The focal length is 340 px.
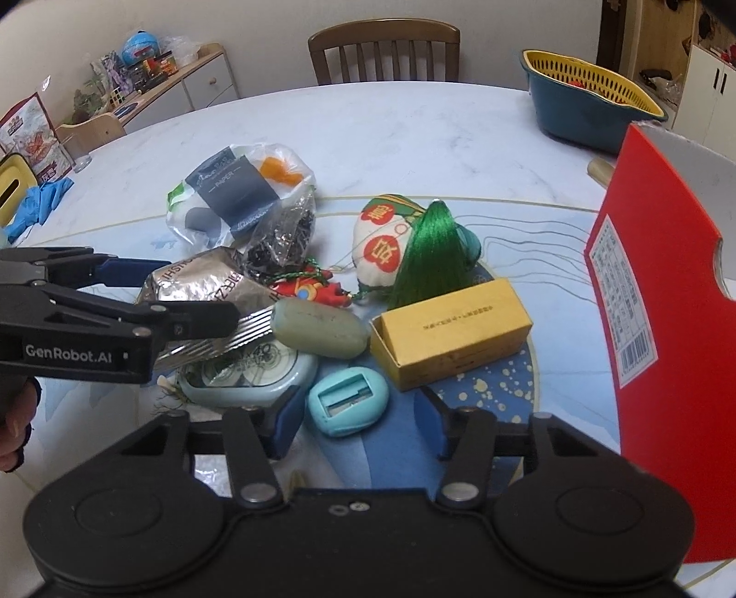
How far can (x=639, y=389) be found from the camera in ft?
0.425

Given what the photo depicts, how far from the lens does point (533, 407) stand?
0.160 metres

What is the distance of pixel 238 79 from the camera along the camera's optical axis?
0.980 m

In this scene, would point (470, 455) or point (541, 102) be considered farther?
point (541, 102)

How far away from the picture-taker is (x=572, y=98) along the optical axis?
9.25 inches

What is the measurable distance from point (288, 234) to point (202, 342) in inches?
3.42

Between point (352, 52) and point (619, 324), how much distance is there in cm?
109.5

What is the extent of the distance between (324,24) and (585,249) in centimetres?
110.7

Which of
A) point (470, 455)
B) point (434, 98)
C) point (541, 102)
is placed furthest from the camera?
point (434, 98)

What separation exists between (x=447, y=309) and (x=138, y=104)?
906 mm

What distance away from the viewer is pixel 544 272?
20.7cm

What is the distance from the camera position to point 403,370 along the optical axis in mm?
155

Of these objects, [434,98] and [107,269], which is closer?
[107,269]

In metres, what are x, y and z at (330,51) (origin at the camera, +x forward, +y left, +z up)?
(0.840, 0.092, 0.820)

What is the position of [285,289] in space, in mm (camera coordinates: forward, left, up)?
(207, 45, 15)

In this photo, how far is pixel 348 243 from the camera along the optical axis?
24.2 centimetres

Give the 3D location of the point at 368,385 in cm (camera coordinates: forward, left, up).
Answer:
(16.1, -0.4, -3.4)

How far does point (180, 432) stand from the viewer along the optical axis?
7.5 centimetres

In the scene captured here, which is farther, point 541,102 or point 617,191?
point 541,102

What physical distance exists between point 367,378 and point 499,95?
0.443 m

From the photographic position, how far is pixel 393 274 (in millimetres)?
186

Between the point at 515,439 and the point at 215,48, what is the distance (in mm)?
1334

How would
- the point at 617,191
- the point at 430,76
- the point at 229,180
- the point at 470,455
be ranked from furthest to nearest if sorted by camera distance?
the point at 430,76 > the point at 229,180 > the point at 617,191 > the point at 470,455
